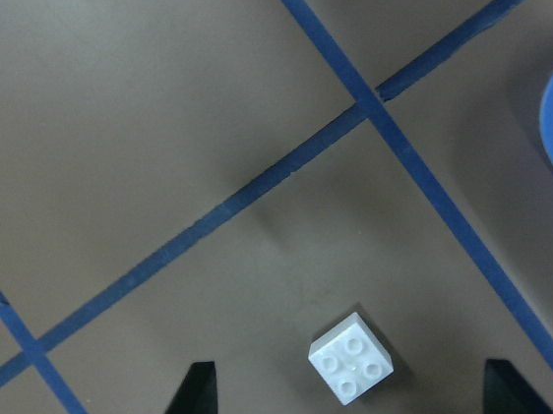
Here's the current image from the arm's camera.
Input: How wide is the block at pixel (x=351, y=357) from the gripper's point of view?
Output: Roughly 3.4cm
